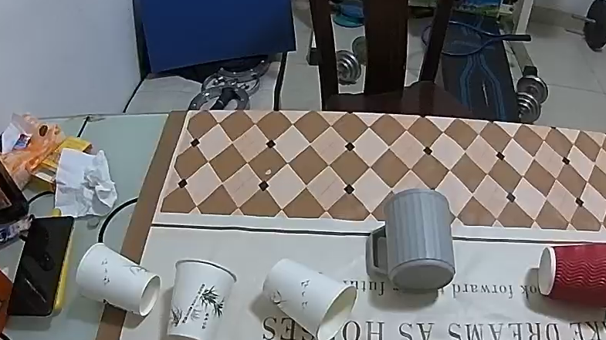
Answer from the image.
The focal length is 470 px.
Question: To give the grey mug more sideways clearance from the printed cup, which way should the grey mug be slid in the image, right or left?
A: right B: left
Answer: A

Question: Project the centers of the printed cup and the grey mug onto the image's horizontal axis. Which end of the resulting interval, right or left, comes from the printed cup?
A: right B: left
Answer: B

